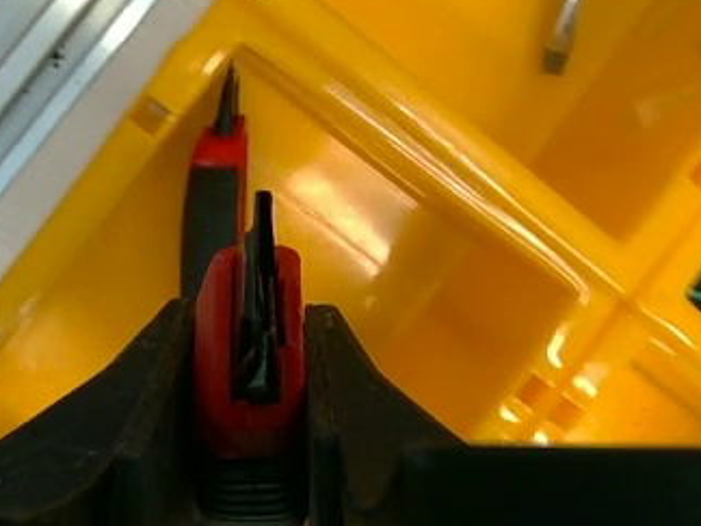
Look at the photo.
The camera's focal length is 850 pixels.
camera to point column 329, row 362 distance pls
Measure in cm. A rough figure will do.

11 cm.

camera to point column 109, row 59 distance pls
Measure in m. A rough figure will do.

0.26 m.

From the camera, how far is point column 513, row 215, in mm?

192 mm.

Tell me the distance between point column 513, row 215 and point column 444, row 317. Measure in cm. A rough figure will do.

7 cm.

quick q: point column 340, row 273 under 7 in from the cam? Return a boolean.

False

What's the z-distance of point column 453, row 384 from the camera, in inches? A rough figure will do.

9 in.

